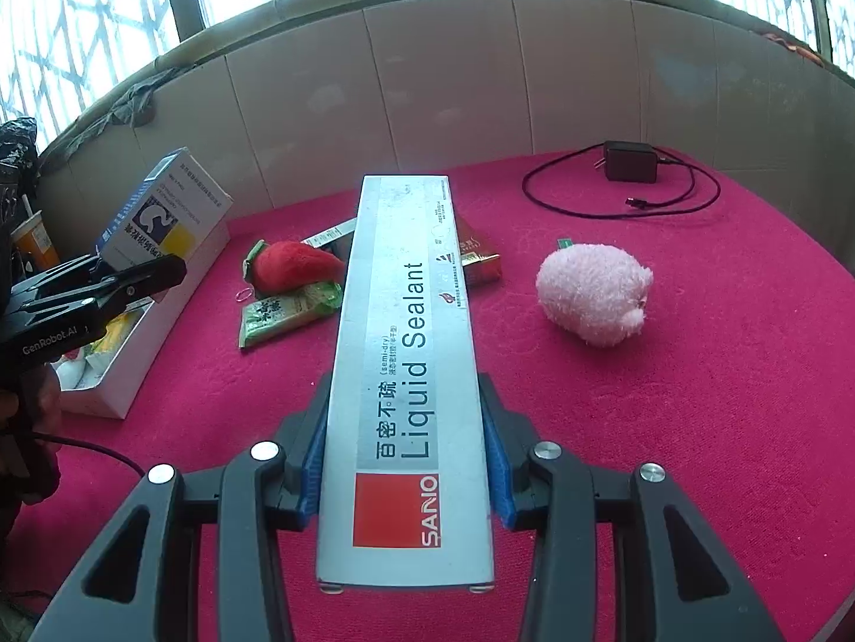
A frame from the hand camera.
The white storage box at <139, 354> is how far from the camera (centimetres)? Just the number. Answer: 25.6
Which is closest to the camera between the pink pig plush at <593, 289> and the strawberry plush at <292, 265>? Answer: pink pig plush
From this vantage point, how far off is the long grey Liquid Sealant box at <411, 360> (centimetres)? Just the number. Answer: 10.5
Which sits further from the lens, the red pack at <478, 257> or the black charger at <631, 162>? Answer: black charger
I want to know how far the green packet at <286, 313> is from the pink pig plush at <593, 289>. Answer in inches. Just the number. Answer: 8.7
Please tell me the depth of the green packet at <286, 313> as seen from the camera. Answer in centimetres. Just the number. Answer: 27.6
